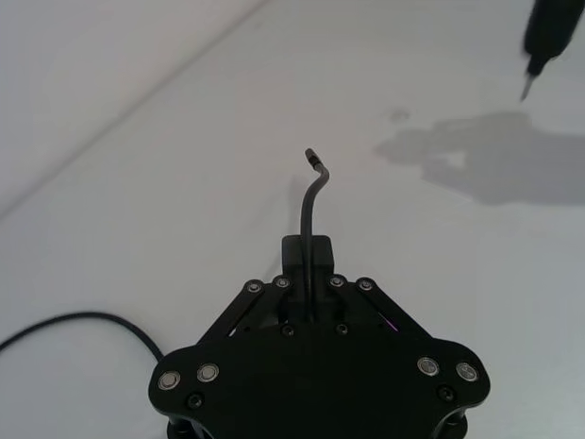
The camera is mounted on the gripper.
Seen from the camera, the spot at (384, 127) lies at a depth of 12.6in.
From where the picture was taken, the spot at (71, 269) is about 12.2in away.
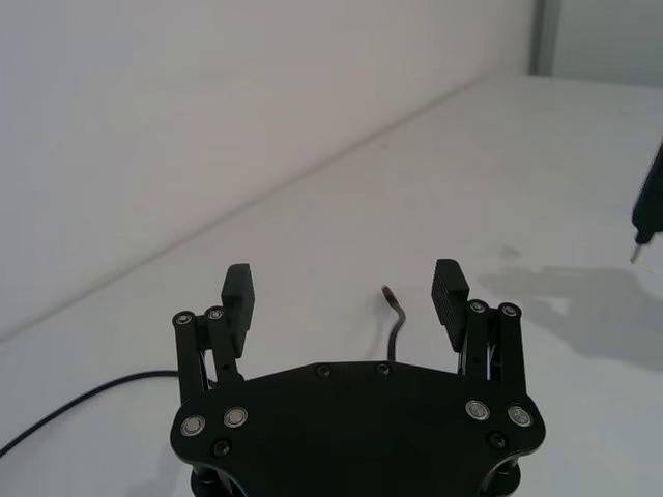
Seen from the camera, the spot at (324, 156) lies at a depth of 22.8in.
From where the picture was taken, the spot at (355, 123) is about 23.2in away.
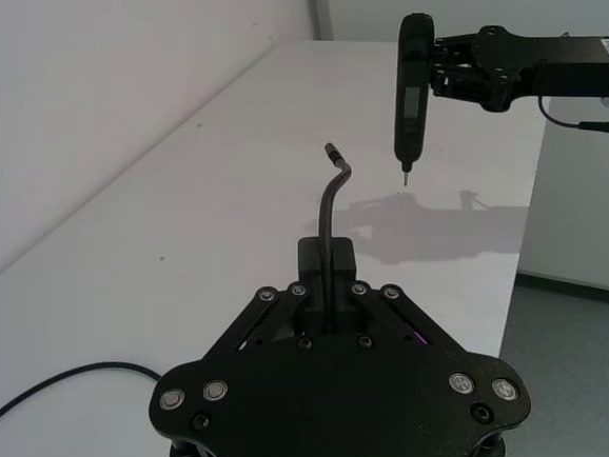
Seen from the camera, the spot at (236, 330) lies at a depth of 5.2in.
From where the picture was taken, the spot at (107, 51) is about 20.1in away.
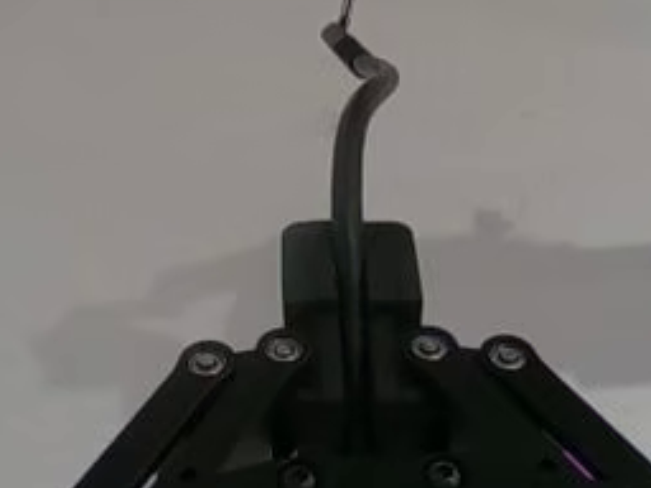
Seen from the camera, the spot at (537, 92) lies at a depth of 18.0in.
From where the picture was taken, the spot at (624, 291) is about 14.7in away.
